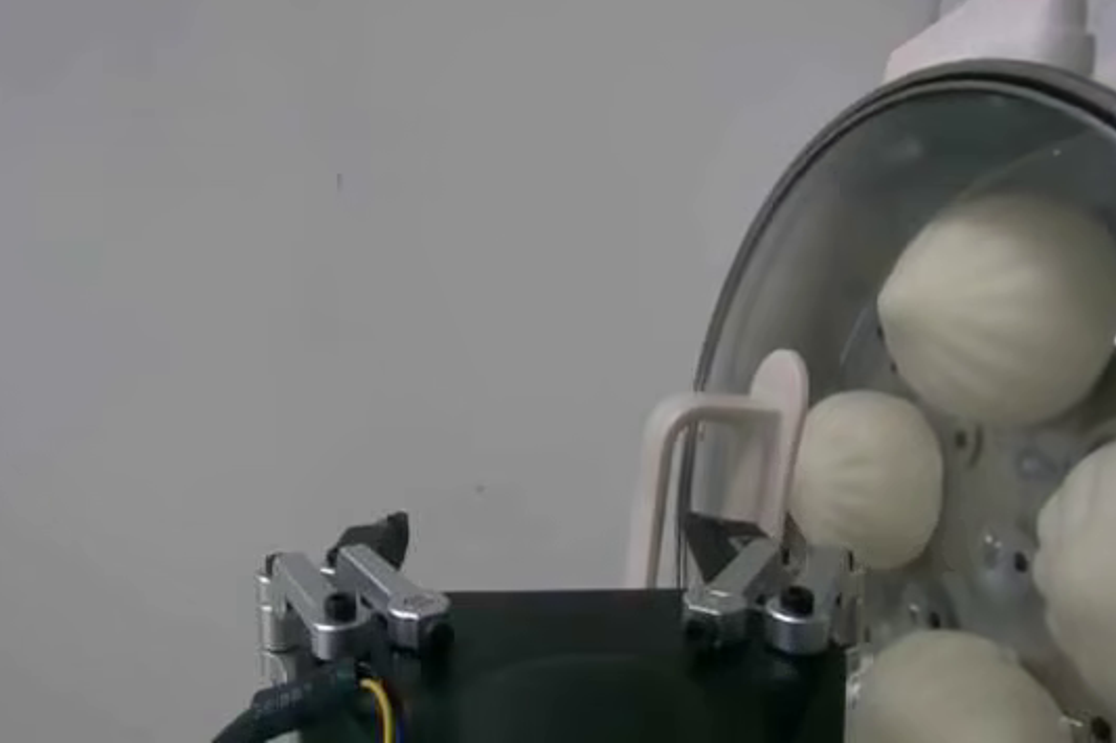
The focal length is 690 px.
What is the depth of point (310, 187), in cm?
52.4
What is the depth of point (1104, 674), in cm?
16.7
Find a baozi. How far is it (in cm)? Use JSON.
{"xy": [999, 300], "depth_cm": 21.5}
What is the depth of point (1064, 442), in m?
0.230
